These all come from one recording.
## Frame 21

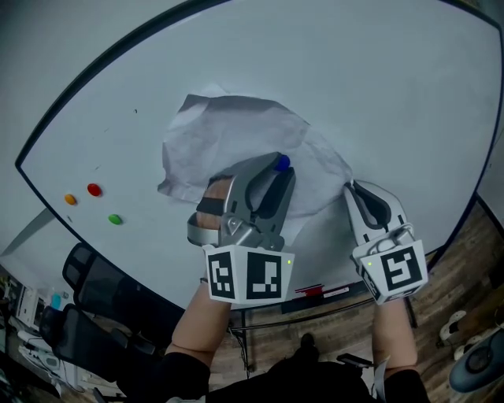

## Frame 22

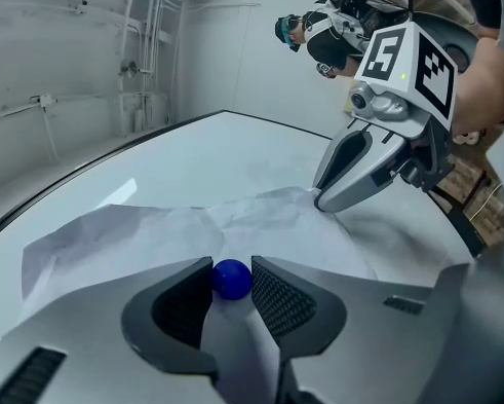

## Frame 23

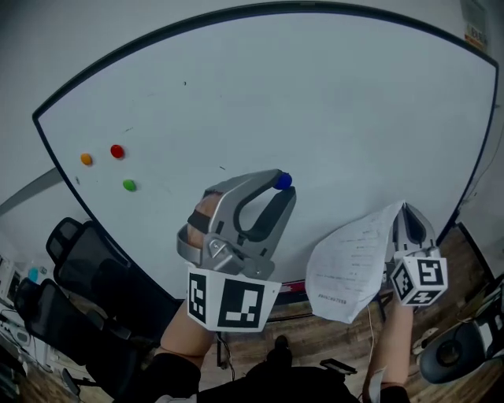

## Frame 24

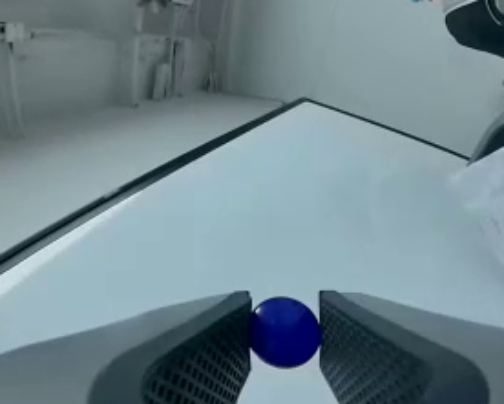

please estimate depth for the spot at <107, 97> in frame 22 Approx. 90.2cm
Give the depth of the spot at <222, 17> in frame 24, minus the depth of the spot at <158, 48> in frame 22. 88.4cm
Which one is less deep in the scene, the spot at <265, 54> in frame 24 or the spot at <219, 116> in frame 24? The spot at <219, 116> in frame 24
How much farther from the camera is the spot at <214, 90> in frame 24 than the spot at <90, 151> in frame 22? 150.8cm
